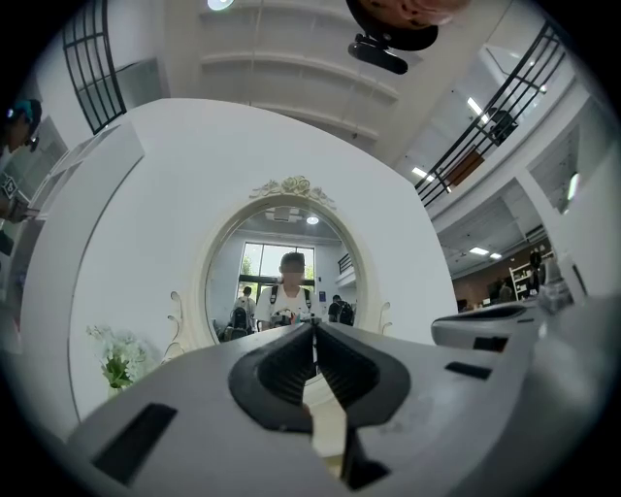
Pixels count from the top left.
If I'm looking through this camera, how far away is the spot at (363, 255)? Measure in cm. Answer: 45.6
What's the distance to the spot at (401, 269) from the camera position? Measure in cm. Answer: 51.4
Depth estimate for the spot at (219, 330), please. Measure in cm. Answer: 31.4
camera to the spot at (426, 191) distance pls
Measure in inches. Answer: 107.2
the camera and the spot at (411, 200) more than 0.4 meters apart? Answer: Yes
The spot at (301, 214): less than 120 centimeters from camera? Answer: Yes
